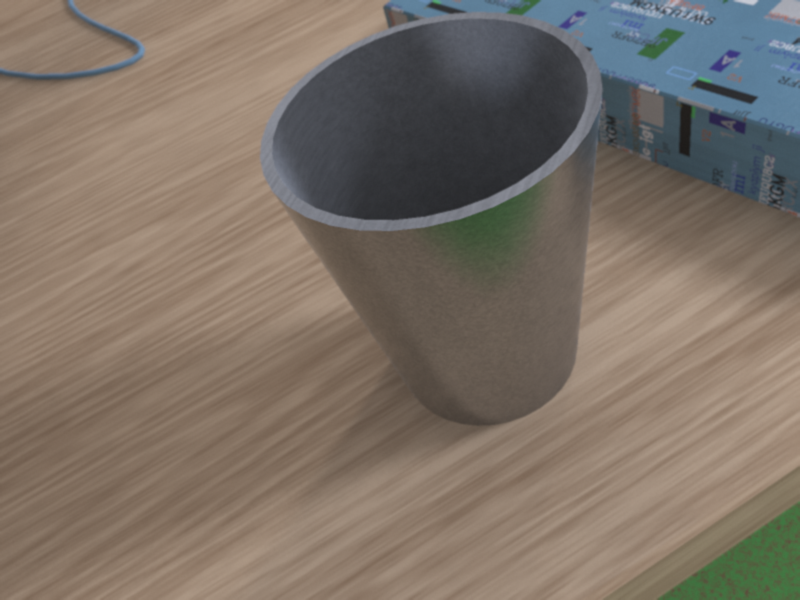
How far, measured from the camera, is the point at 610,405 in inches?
8.73

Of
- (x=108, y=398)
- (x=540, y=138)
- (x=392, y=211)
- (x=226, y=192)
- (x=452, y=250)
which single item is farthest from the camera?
(x=226, y=192)

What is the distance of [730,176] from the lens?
0.258 meters

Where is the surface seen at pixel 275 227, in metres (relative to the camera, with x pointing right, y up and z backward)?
(-0.050, 0.029, -0.311)

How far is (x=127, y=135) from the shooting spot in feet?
1.267

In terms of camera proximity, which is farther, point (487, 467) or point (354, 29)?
point (354, 29)

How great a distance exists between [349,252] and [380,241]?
1.1cm

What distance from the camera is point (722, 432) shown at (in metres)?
0.208

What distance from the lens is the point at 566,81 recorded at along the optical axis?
0.608 ft

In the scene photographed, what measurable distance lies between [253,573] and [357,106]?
13.2cm

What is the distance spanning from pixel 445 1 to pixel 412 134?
13.8 centimetres

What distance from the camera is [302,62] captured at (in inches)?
15.39

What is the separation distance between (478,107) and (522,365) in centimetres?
7.3

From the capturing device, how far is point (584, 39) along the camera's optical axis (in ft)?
0.943

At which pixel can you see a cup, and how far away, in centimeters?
(437, 150), 22.5 centimeters

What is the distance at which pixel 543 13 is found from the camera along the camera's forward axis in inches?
12.04

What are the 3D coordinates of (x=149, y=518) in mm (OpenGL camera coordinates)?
(-77, -67, -235)

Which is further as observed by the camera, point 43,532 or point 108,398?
point 108,398
